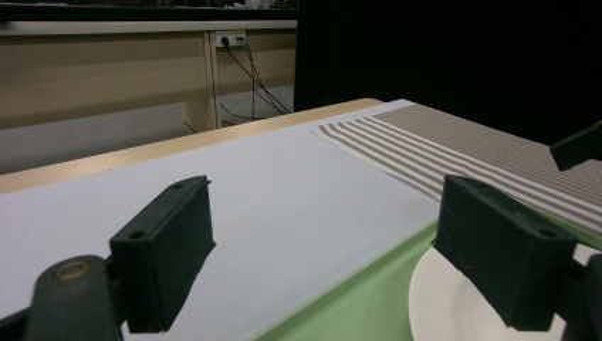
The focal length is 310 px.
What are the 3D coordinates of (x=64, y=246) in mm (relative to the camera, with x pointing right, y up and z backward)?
(-209, -67, -270)

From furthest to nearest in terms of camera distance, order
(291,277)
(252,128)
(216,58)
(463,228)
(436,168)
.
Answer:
(216,58) > (252,128) > (436,168) > (291,277) > (463,228)

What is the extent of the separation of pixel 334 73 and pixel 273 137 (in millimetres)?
860

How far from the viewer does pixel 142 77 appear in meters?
1.401

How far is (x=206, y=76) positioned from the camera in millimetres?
1561

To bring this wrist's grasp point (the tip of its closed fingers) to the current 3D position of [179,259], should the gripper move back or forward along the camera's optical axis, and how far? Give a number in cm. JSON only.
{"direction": "back", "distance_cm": 3.8}

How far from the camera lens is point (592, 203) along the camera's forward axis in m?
0.365

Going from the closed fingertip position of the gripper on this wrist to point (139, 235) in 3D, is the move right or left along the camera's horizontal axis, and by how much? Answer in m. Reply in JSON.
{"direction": "left", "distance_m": 0.044}

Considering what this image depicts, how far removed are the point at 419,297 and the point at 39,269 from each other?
0.964ft

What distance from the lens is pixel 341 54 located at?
1217mm

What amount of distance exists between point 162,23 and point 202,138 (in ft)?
3.677

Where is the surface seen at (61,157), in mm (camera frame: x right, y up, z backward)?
(-1307, 75, -1668)

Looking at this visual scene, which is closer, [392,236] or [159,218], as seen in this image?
[159,218]

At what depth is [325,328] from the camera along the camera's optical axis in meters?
0.214

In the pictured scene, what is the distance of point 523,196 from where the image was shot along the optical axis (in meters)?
0.379

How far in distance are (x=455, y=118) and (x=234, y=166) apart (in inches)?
18.17

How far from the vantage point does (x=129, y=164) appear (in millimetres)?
408

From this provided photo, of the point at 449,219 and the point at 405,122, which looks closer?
the point at 449,219

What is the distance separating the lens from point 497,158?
466mm

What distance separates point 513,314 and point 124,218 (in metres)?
0.326

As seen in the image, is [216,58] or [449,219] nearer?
[449,219]

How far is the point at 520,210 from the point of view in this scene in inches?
3.10

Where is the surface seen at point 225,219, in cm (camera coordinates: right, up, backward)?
(-7.8, -5.0, -31.6)

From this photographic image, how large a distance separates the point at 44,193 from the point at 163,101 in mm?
1282

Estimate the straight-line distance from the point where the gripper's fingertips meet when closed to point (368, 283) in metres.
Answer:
0.167

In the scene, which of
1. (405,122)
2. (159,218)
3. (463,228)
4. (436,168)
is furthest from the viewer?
(405,122)

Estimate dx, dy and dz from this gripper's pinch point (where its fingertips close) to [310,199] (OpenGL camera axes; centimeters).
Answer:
(0.1, -2.6, -24.3)
